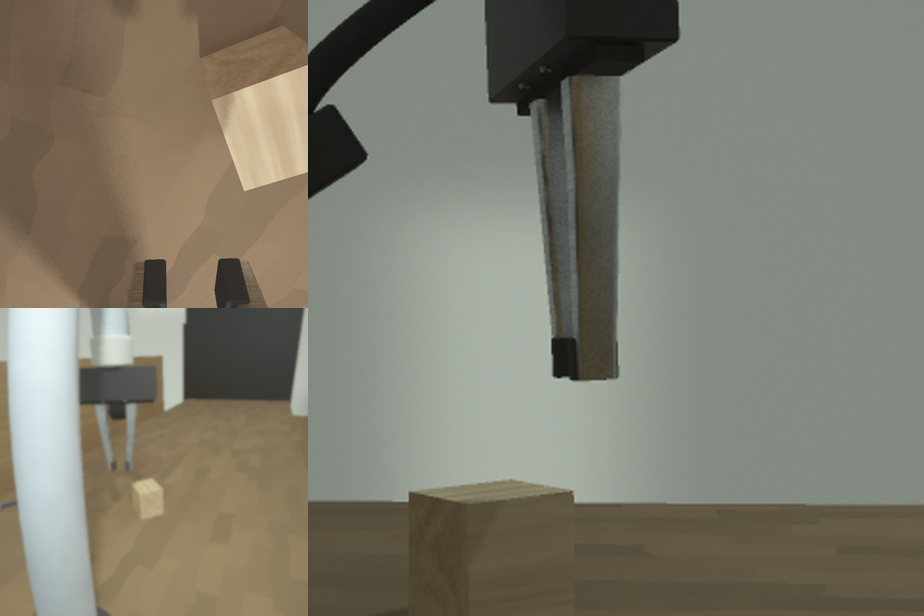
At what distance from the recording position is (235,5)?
0.154 meters

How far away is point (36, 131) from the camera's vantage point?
0.199 meters

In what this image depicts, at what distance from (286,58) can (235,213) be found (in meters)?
0.136

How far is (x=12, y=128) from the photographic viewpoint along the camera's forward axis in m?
0.198

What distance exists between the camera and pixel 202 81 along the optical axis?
17.7cm

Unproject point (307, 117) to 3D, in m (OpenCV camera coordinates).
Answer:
(0.064, -0.015, 0.129)

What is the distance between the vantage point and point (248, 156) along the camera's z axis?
0.462 feet

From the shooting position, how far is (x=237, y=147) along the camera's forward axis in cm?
13.8

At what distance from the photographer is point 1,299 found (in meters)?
0.304

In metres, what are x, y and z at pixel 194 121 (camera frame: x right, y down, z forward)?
(0.024, -0.020, 0.191)

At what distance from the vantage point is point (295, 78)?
120 millimetres

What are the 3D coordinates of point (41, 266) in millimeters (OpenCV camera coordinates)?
(-95, 95, 274)

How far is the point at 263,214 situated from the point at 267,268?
67 millimetres

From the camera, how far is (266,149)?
0.455 ft

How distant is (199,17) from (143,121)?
2.62 inches
